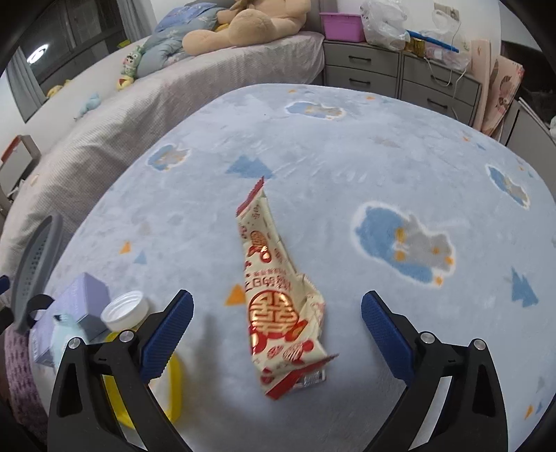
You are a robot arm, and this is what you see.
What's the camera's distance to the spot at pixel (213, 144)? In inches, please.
Somewhere near 9.7 inches.
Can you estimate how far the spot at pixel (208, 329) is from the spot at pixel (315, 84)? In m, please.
They're about 1.314 metres apart.
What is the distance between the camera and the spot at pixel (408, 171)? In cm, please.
Depth: 17.4 centimetres.
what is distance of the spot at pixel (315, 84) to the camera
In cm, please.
It's roughly 101.3 centimetres from the lens.
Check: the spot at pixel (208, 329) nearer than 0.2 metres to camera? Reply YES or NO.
YES.
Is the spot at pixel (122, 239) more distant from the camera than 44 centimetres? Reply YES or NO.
NO.
